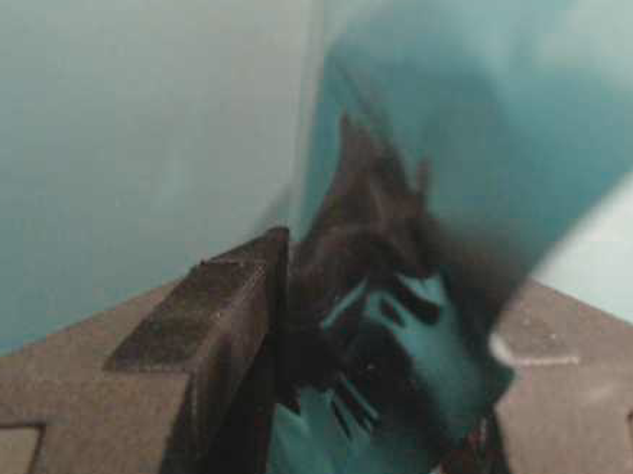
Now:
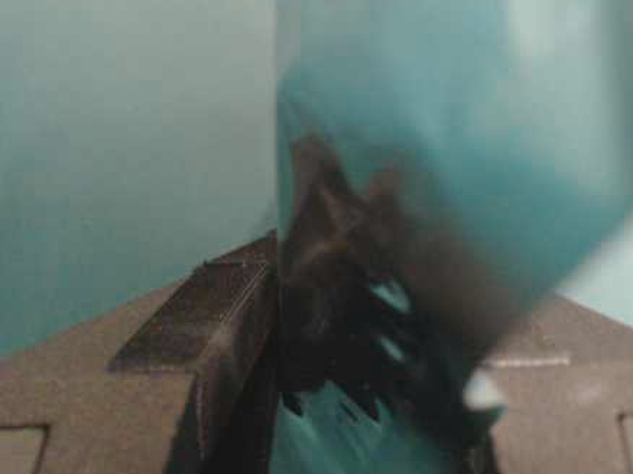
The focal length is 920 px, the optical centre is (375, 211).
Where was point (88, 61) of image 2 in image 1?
[142, 47]
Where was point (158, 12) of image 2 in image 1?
[212, 9]
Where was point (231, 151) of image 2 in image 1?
[275, 145]
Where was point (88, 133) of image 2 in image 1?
[138, 114]
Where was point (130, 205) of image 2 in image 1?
[174, 185]
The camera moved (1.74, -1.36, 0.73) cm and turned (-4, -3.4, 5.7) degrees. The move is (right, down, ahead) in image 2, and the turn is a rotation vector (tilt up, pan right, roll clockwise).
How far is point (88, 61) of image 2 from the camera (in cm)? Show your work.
In image 1: (142, 47)
Lens distortion: small
Corrected for the turn = (142, 47) rotated by (4, 3.4, -5.7) degrees = (178, 4)
Shift in x = 178 - 88 = 90 px
Pixels from centre = 178 - 375 = -197 px
Depth = (focal length * move right - pixels from centre * move ahead) / shift = (920 * 1.74 - (-197) * 0.73) / 90 = (1600.8 - (-143.81)) / 90 = 1744.61 / 90 = 19.4 cm
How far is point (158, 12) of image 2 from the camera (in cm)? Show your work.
In image 1: (212, 9)
Lens distortion: small
Corrected for the turn = (212, 9) rotated by (4, 3.4, -5.7) degrees = (243, -42)
Shift in x = 243 - 158 = 85 px
Pixels from centre = 243 - 375 = -132 px
Depth = (focal length * move right - pixels from centre * move ahead) / shift = (920 * 1.74 - (-132) * 0.73) / 85 = (1600.8 - (-96.36)) / 85 = 1697.16 / 85 = 20.0 cm
